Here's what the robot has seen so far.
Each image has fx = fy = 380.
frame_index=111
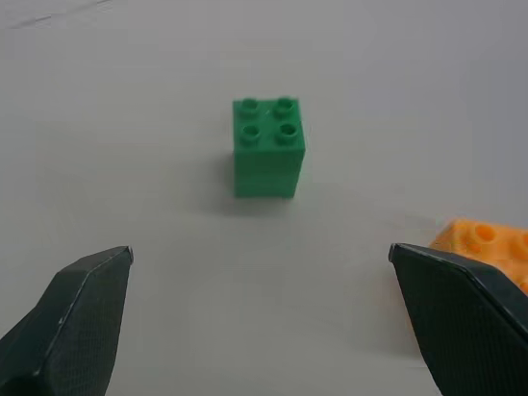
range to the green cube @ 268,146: 154 millimeters
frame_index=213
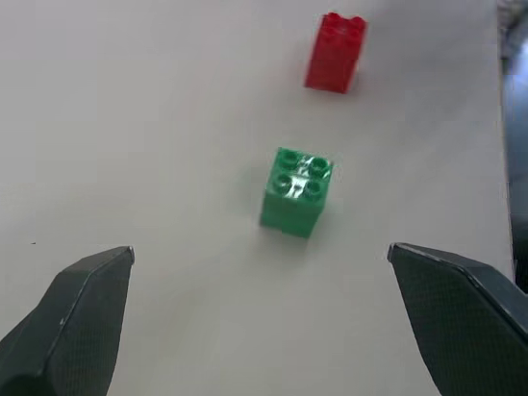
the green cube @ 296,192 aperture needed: 31 millimeters
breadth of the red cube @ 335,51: 33 millimeters
